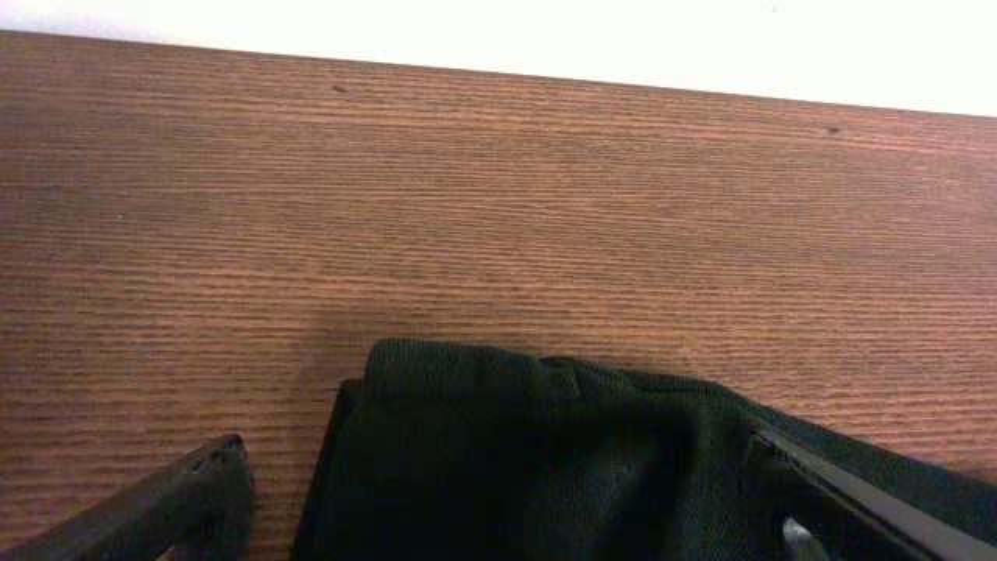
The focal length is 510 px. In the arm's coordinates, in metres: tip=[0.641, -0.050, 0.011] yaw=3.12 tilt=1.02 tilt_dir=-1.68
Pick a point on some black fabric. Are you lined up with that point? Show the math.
Black fabric: at (507, 457)
Where the gripper would land if it went straight down: (485, 474)
Gap right in the picture ≈ 0.004 m
Gap up in the picture ≈ 0.003 m
Picture right, in the arm's axes = (cos(yaw), sin(yaw)) = (cos(3.12), sin(3.12)) = (-1.000, 0.022)
Picture up, in the arm's axes = (-sin(yaw), cos(yaw)) = (-0.022, -1.000)
Move = gap right × picture right + gap up × picture up = 0.004 × (-1.000, 0.022) + 0.003 × (-0.022, -1.000) = (-0.004, -0.003) m
Target = tip + move = (0.641, -0.050) + (-0.004, -0.003) = (0.637, -0.053) m
Distance to move = √((-0.004)² + (-0.003)²) = 0.005 m
Lined up (within 0.02 m)? 0.005 < 0.02, so yes
